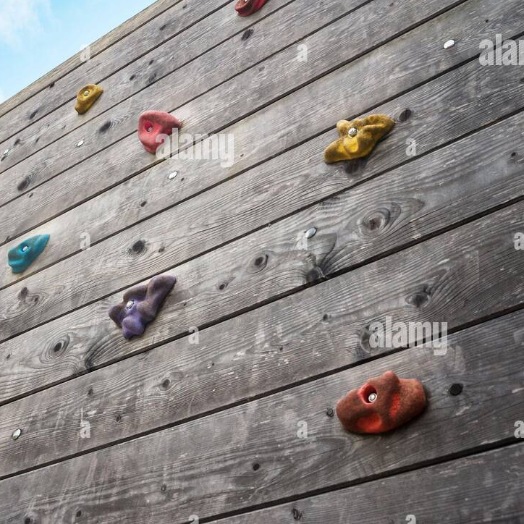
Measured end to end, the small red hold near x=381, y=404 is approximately 0.12 meters.
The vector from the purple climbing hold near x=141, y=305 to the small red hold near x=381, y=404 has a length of 0.54 meters.
